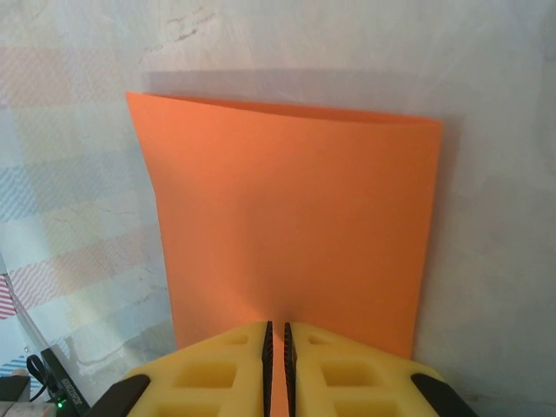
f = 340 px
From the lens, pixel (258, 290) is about 9.7 centimeters away.
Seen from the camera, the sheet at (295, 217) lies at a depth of 7.7 centimeters.
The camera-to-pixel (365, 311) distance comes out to 7.3 centimeters.
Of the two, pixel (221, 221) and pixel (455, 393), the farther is pixel (221, 221).
